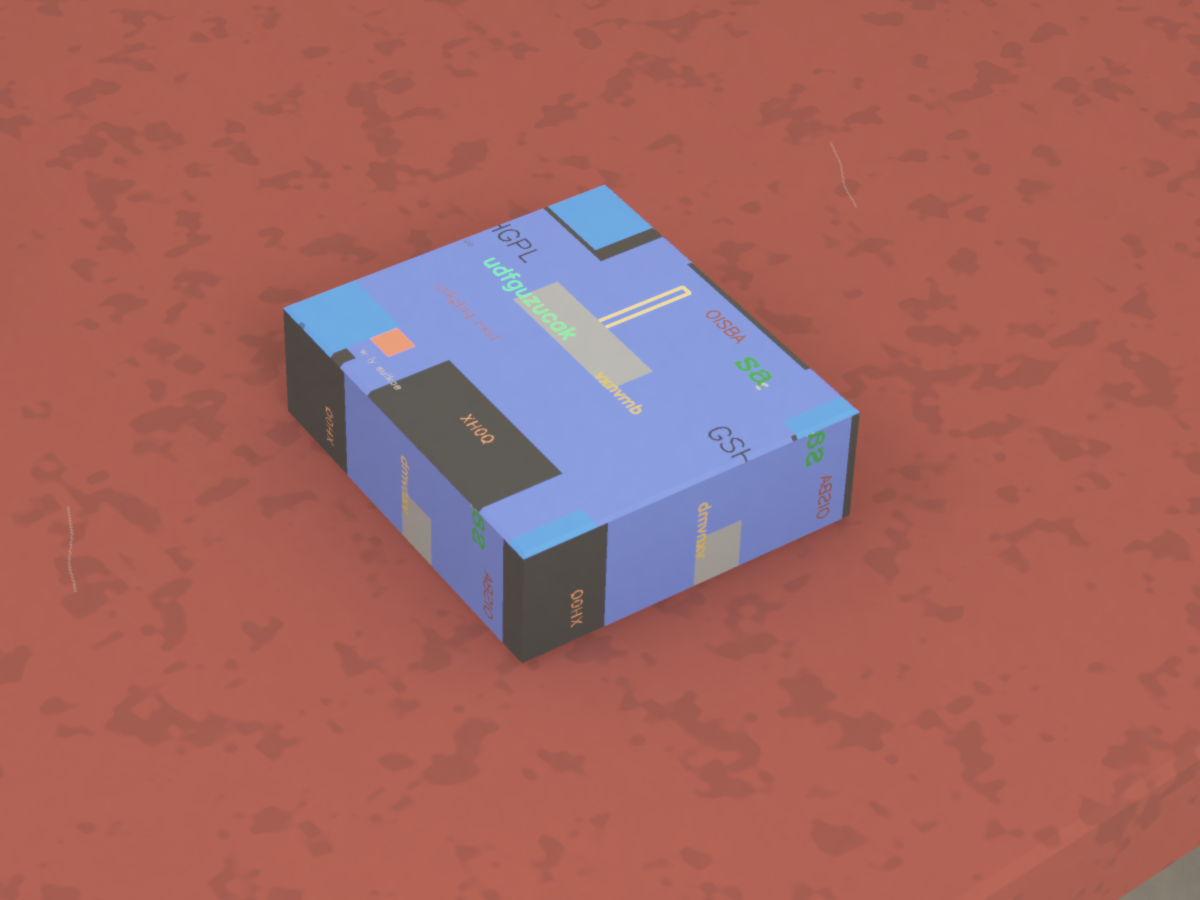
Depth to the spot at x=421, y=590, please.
It's roughly 62.2 cm from the lens.

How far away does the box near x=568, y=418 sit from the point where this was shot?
61.9 cm or so.

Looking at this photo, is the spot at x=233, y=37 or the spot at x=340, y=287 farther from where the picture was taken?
The spot at x=233, y=37, it's more distant.

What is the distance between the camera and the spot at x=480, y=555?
That's 60.6 cm.

